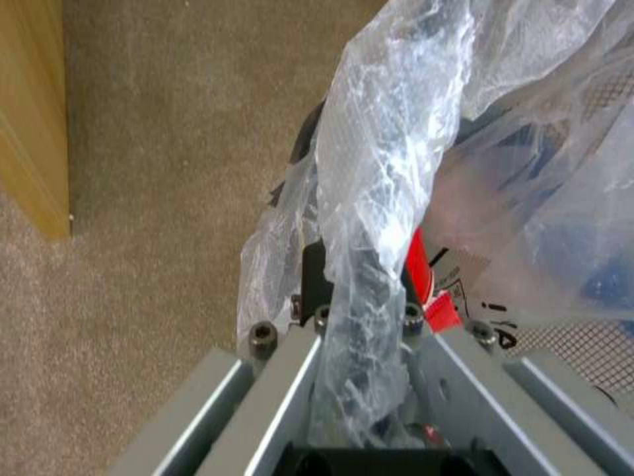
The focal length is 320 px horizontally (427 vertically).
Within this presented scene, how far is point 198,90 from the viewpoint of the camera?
20.80 inches

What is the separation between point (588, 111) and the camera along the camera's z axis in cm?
17.6

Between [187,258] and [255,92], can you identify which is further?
[255,92]

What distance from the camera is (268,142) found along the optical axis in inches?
21.83

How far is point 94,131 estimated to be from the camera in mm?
452

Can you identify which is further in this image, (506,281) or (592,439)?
(506,281)

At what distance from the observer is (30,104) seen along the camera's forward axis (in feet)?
1.050

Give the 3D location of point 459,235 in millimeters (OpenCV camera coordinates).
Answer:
(115, -3, 257)

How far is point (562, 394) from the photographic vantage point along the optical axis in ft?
0.230

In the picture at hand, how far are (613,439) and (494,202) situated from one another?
0.615 ft

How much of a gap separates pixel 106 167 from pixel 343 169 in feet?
1.474

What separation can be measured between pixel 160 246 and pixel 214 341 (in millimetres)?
124

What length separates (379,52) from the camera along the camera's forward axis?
12.3 centimetres

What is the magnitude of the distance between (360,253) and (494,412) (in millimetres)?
49

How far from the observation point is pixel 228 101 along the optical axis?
54.5 cm

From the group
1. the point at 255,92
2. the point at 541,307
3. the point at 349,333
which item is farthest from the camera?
the point at 255,92

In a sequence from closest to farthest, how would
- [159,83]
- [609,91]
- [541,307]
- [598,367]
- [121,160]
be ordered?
[609,91] < [598,367] < [541,307] < [121,160] < [159,83]

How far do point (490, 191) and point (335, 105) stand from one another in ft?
0.504

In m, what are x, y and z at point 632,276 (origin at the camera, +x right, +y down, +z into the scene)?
(0.191, 0.016, 0.192)

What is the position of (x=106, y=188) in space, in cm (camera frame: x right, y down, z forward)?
(-28.7, -5.4, 43.9)

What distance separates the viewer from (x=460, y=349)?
0.082 m

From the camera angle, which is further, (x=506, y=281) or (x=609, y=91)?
(x=506, y=281)

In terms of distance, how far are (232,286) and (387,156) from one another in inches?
15.48
